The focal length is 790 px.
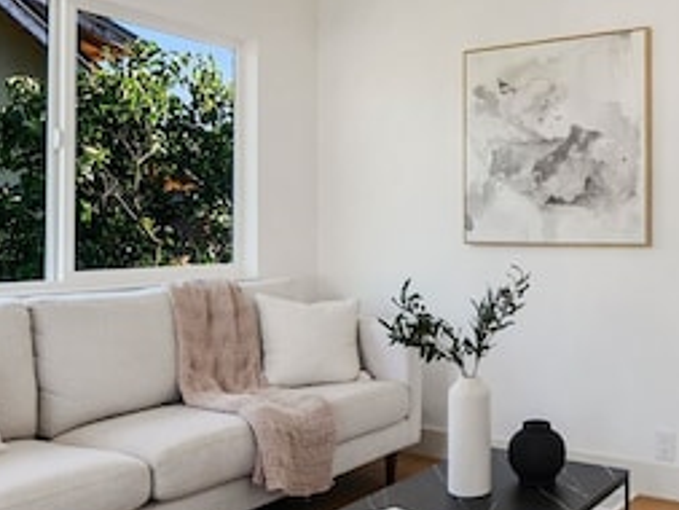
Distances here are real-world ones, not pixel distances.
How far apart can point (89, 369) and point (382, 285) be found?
5.06 feet

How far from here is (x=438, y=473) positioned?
251cm

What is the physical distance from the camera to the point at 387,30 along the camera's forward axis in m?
4.16

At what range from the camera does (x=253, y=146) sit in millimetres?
4233

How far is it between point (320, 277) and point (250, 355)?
1020 mm

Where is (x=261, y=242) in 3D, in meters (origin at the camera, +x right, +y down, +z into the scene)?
(-0.36, -0.06, 4.23)

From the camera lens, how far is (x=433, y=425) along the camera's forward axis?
4.06m

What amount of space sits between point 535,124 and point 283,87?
1435mm

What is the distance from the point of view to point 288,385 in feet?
11.4

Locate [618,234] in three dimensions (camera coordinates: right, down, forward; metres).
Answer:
(1.22, -0.09, 3.28)

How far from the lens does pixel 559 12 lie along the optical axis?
3.49 meters

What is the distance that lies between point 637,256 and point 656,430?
2.51ft

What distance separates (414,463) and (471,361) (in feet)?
1.97

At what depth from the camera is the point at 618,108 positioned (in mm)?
3272

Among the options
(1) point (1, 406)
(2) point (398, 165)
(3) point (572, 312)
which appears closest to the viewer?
(1) point (1, 406)

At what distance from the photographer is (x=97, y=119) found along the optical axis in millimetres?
3722

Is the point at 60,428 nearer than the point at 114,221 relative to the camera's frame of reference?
Yes

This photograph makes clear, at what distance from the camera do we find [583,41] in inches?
133

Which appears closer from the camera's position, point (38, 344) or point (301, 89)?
point (38, 344)

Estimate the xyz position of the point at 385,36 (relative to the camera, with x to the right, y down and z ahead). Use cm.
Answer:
(26, -114, 418)

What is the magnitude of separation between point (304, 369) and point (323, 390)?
0.18m

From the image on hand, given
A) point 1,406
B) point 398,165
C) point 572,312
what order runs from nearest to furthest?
point 1,406
point 572,312
point 398,165

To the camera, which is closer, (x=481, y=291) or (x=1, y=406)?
(x=1, y=406)
